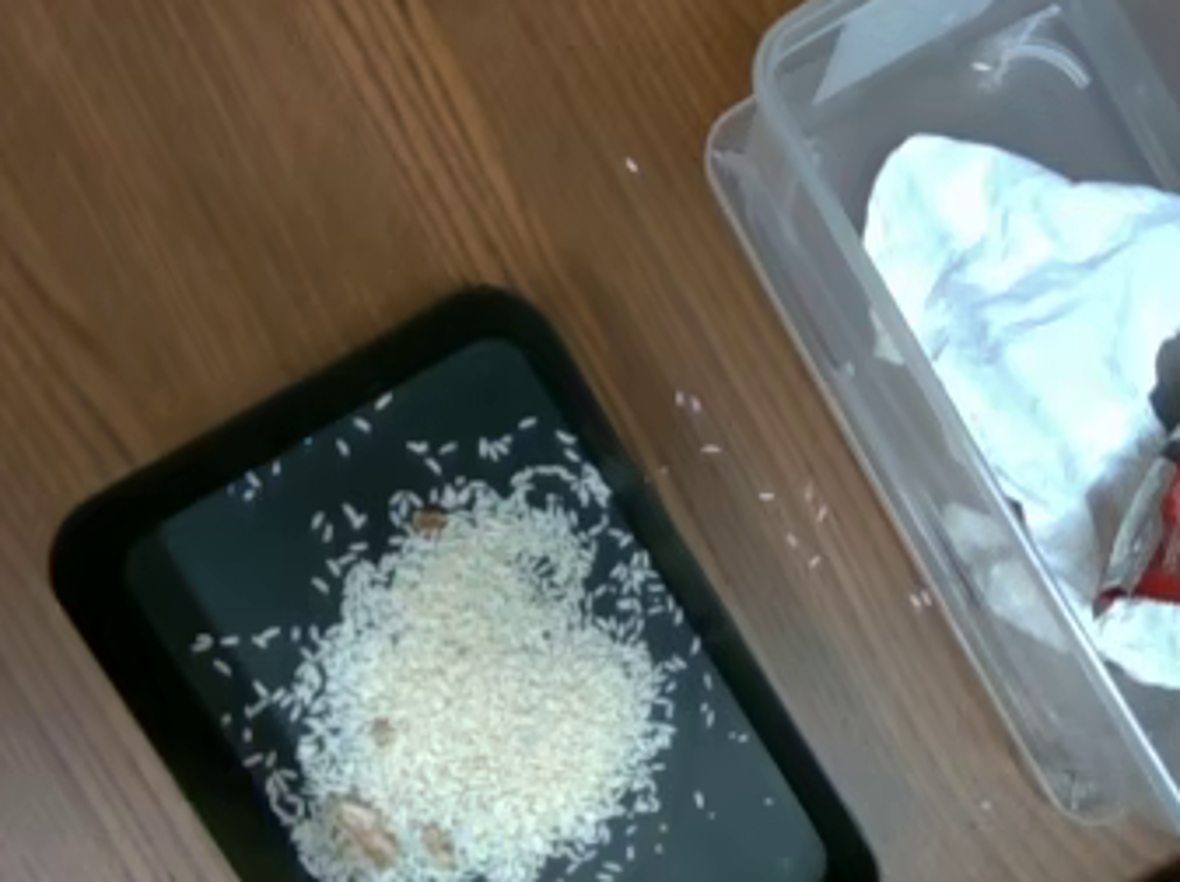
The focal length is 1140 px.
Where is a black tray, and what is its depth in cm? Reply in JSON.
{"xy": [187, 551], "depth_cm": 40.8}
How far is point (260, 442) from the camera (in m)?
0.412
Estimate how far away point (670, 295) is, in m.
0.442
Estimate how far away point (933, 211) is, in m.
0.434
